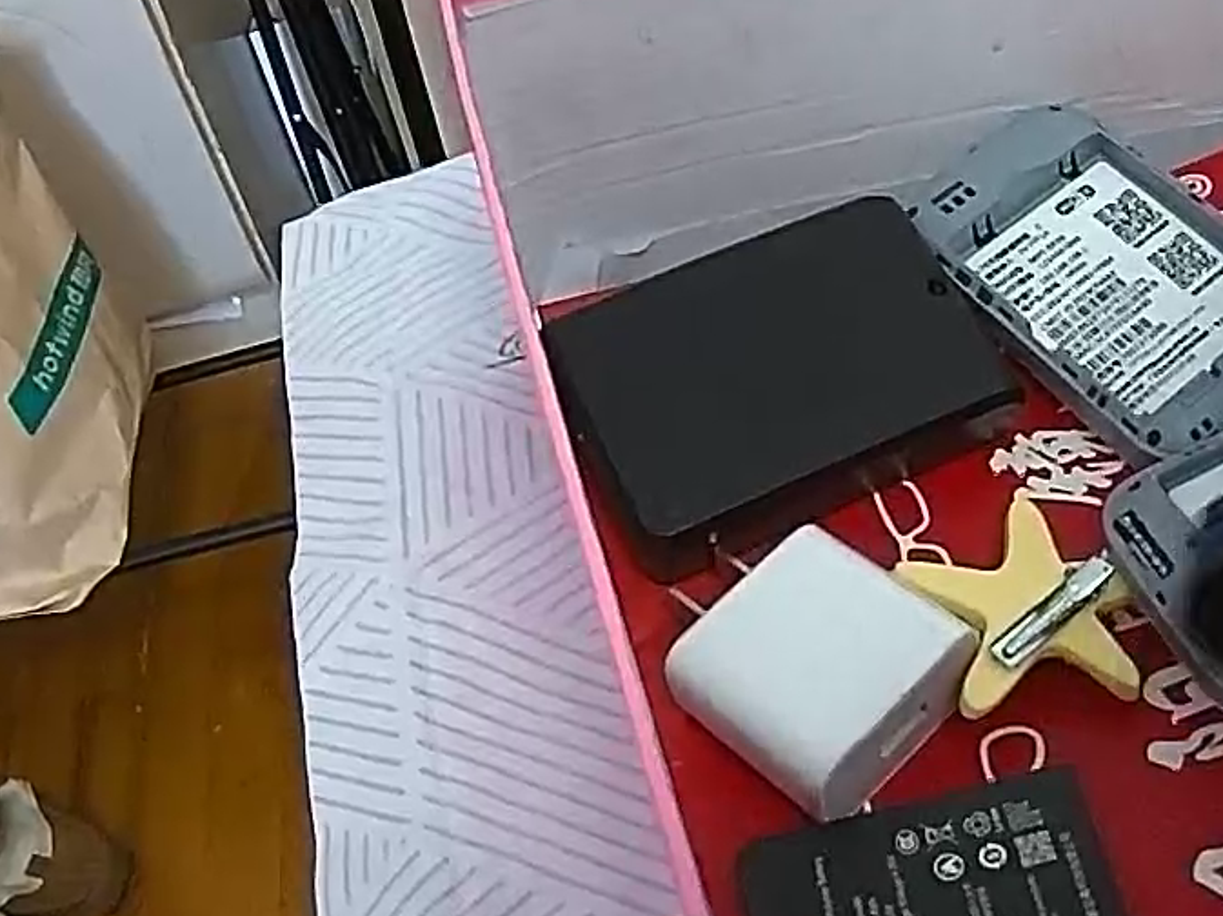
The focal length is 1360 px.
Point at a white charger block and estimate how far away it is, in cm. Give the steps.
Position in the image: (818, 671)
Edge pixels: (733, 587), (918, 744)
Size in pixels = √((918 − 733)² + (744 − 587)²) = 243 px
True size ≈ 4.4 cm
Distance = focal length × true size ÷ size in pixels = 1360 × 4.4 ÷ 243 = 24.6 cm
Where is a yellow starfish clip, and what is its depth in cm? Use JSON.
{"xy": [1031, 606], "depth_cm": 25.1}
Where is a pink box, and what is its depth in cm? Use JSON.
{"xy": [676, 80], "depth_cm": 27.8}
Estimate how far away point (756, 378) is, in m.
0.276
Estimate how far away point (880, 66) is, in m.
0.287
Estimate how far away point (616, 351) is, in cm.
27.8
